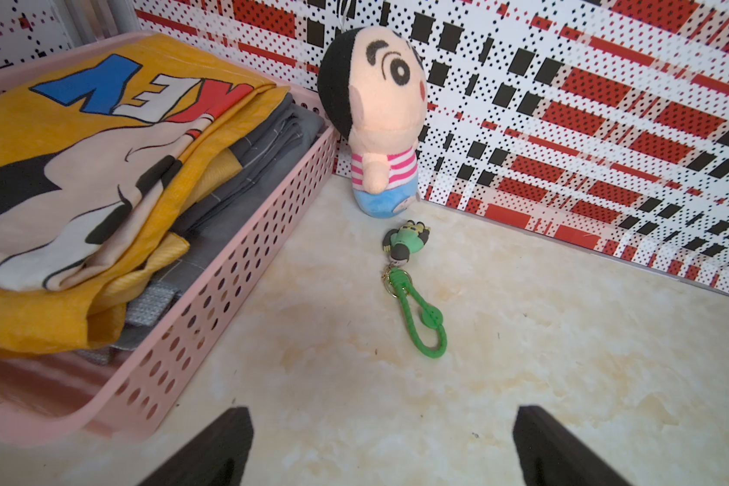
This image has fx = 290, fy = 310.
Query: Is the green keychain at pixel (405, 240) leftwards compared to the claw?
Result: no
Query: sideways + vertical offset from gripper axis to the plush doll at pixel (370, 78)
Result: The sideways and vertical offset from the gripper's axis to the plush doll at pixel (370, 78) is 0.010 meters to the left and 0.102 meters up.
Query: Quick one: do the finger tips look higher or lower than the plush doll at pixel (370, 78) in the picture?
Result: The finger tips are lower in the picture.
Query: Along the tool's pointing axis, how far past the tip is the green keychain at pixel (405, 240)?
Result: Close to 0.230 meters.
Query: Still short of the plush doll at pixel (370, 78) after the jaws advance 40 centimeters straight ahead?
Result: no
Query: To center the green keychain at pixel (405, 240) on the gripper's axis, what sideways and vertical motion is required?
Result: Shift 0.025 meters to the right and 0.042 meters down.
